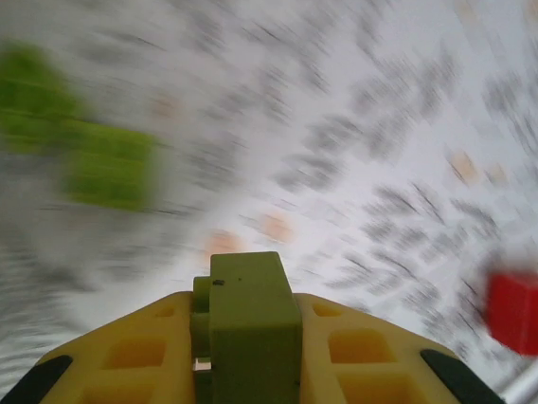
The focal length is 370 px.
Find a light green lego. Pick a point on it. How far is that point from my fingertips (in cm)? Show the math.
Where the fingertips would meet: pixel (245, 312), depth ≈ 9.4 cm
Light green lego: pixel (253, 329), depth ≈ 7.0 cm
Forward = object depth − fingertip depth = 7.0 − 9.4 = -2.4 cm
Right of the fingertips ≈ 0.1 cm
Down from the fingertips ≈ -0.5 cm
Straight-line distance = √(forward² + right² + down²) = √((-2.4)² + 0.1² + (-0.5)²) = 2.5 cm
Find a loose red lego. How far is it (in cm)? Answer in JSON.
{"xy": [511, 312], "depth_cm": 17.2}
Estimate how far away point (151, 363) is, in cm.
7.3
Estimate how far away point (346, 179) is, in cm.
17.6
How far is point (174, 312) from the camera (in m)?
0.08
